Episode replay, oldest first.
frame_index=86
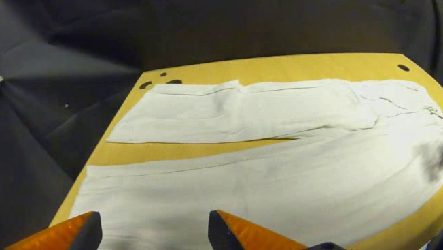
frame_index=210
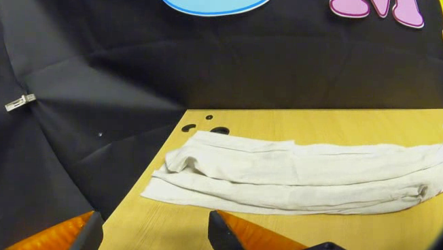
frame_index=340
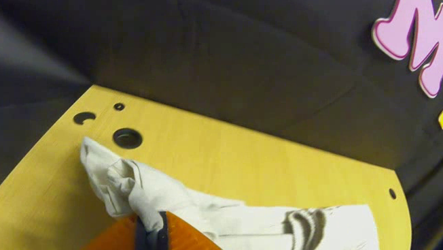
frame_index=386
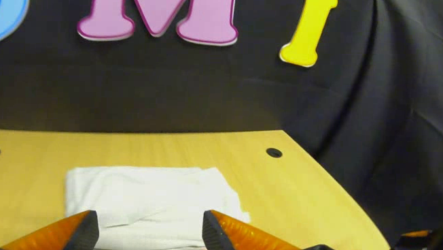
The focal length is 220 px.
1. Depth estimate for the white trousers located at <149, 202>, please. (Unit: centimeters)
33.7
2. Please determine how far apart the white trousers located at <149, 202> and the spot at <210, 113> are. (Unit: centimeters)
35.1
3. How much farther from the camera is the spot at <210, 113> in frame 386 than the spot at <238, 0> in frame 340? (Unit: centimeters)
37.8
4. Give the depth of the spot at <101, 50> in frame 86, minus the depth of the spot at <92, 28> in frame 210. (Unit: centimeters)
11.6
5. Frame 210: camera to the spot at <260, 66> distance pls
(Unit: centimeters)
55.1
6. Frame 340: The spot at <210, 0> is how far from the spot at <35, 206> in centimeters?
39.3
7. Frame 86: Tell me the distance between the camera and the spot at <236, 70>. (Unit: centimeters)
63.4
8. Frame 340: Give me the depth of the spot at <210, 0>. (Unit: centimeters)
24.4
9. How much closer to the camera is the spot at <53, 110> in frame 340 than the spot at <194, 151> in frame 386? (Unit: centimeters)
19.1
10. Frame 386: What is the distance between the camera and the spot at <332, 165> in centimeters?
80.1
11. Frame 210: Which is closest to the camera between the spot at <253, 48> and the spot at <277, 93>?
spot at <253, 48>
